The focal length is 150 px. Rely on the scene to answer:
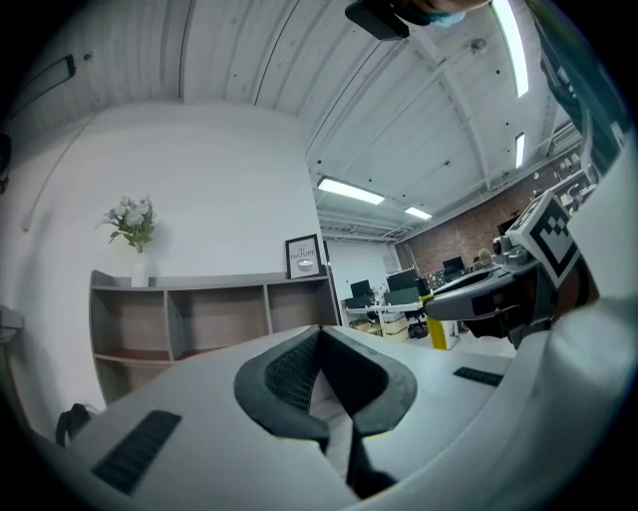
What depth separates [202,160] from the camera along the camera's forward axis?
63.0 centimetres

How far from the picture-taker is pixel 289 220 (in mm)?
777

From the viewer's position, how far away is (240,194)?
0.69 meters

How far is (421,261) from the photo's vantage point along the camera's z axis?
15.660ft

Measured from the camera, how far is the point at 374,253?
494.7 centimetres

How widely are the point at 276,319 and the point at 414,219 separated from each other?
5.10 meters

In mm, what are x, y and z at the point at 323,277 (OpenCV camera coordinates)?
(19, 102, 606)

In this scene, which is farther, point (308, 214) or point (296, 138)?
point (296, 138)

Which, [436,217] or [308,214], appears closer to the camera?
[308,214]

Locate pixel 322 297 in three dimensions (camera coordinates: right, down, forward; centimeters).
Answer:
(1.7, 20.1, 65.6)

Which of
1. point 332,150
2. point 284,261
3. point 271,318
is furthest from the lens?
point 332,150

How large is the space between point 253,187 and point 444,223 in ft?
18.52

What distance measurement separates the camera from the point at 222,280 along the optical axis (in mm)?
527

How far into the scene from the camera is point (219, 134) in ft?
2.40

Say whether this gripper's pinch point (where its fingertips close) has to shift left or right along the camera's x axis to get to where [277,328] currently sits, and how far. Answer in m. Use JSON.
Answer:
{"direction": "left", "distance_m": 0.178}

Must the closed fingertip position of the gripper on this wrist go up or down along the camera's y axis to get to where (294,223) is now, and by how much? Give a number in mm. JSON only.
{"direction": "up", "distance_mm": 213}

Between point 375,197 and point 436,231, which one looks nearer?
point 375,197

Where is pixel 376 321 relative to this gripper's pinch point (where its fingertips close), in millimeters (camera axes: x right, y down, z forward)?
(1325, 1545, 3081)

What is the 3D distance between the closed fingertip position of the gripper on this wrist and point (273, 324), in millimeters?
556

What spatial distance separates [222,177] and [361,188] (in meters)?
1.82

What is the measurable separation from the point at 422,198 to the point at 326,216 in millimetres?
2543

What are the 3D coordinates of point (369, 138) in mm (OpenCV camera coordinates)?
(673, -1529, 1667)

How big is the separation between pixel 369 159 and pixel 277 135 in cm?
158.6

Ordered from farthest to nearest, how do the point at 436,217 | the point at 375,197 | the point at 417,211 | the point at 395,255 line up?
the point at 395,255 → the point at 436,217 → the point at 417,211 → the point at 375,197

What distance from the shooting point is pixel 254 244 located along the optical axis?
2.122ft

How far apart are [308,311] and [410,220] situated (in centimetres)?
483.8

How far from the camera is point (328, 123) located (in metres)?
1.41
